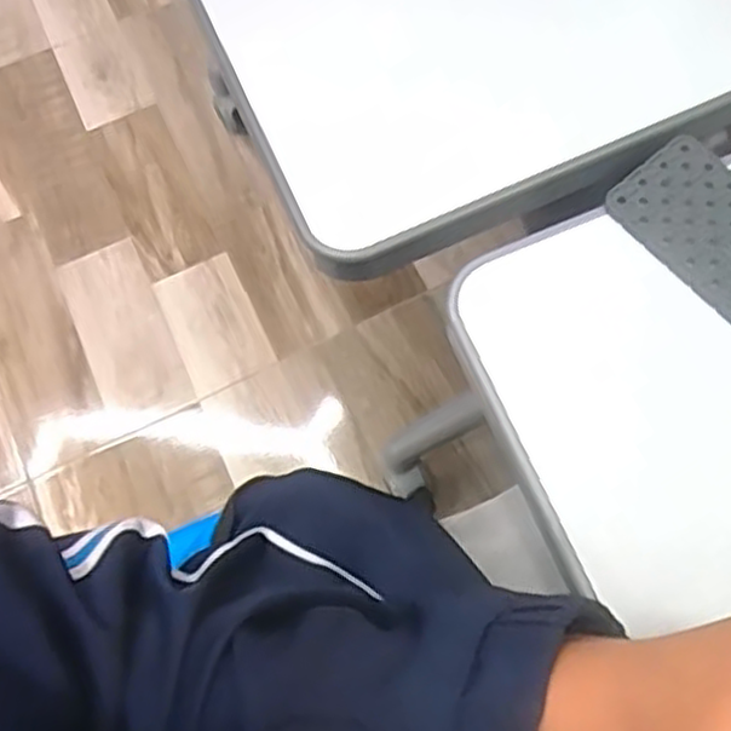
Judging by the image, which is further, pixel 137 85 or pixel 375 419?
pixel 137 85

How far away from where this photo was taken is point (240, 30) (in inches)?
18.83

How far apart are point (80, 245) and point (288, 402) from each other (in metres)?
0.346

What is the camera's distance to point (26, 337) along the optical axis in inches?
42.05

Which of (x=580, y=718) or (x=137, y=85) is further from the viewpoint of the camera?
(x=137, y=85)

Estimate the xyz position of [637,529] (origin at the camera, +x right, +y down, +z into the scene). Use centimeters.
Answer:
(11.6, 6.9, 35.7)

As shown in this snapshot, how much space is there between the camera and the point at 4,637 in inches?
11.50

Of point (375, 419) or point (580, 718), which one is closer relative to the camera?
point (580, 718)

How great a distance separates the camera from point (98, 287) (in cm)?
108.1

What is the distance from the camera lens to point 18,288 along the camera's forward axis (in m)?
1.091

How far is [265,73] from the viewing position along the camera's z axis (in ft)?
1.677

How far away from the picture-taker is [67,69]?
1212mm

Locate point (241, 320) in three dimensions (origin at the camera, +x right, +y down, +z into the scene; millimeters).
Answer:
(-147, -56, 1030)

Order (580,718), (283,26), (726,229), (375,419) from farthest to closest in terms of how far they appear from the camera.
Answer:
(375,419), (283,26), (726,229), (580,718)

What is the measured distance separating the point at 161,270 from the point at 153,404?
172mm

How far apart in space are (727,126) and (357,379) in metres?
0.656

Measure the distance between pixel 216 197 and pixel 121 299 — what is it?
6.71 inches

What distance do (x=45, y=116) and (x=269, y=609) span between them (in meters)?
1.016

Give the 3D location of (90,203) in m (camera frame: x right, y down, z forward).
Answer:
(-0.349, -0.208, 1.098)

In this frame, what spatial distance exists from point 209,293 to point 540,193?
73.4cm

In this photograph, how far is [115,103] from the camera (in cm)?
118.0

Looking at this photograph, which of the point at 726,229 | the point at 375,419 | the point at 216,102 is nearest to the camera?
the point at 726,229

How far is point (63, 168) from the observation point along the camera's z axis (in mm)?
1128
